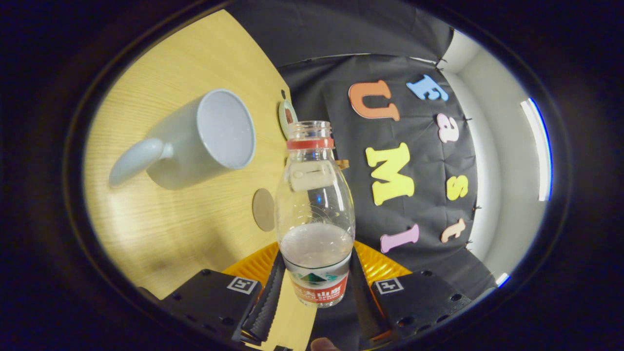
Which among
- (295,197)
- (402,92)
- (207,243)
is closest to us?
(295,197)

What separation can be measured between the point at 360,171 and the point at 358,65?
0.869m

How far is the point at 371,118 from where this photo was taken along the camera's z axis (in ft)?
2.750

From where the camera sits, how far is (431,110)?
827 mm

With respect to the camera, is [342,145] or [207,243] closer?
[207,243]

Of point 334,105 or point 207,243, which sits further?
point 334,105

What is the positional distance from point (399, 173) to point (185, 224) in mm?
974

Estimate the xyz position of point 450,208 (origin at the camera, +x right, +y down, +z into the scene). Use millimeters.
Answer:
(992, 231, 860)

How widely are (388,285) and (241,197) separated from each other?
0.884 ft

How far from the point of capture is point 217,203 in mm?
204

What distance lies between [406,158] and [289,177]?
0.947 m

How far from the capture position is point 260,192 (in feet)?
1.092

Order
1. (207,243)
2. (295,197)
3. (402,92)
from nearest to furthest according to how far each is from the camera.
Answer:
(295,197) < (207,243) < (402,92)

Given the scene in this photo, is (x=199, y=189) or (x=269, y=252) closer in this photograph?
(x=269, y=252)

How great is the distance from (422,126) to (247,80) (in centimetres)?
104.0

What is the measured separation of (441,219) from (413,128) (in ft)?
2.499

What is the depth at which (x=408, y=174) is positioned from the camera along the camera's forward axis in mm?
854

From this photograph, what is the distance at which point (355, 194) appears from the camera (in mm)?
864

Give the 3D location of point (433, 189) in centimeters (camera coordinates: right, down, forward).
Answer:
(78.0, 6.2, 85.8)

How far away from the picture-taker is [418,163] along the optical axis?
0.850 metres

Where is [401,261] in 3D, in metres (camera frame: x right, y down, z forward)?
(0.596, 0.642, 0.872)

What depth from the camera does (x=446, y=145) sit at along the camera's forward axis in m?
0.838

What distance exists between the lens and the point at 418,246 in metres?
0.866
